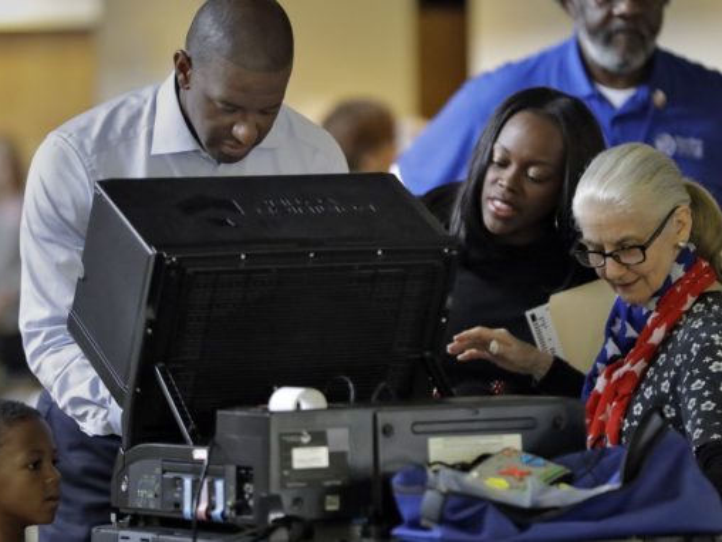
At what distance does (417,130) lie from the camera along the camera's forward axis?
1174 cm

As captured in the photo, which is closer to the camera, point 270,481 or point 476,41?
point 270,481

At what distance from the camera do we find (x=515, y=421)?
3.44 m

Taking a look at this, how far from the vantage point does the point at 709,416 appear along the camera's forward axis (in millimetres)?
3670

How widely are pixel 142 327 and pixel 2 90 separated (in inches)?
451

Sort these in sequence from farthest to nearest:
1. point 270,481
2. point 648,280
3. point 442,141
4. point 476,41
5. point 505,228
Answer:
1. point 476,41
2. point 442,141
3. point 505,228
4. point 648,280
5. point 270,481

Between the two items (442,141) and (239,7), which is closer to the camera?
(239,7)

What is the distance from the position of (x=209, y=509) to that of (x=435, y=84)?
12.0 m

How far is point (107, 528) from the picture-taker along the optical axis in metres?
3.77

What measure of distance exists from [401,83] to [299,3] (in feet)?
2.73

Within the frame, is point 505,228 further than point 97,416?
Yes

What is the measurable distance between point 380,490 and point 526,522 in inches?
8.5

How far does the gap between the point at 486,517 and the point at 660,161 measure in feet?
3.30

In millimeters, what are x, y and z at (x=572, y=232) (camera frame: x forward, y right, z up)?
(4896, 370, 67)

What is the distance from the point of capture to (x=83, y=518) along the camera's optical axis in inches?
173

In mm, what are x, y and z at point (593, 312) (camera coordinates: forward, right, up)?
(4660, 388, -69)

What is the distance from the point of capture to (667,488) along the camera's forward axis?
3.24 metres

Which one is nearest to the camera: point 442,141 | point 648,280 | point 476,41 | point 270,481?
point 270,481

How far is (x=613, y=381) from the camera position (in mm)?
4072

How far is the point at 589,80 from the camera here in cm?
648

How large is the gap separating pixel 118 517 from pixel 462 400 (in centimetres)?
62

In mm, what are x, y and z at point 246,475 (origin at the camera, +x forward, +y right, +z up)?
(3356, -137, -246)

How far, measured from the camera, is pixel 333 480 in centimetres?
330
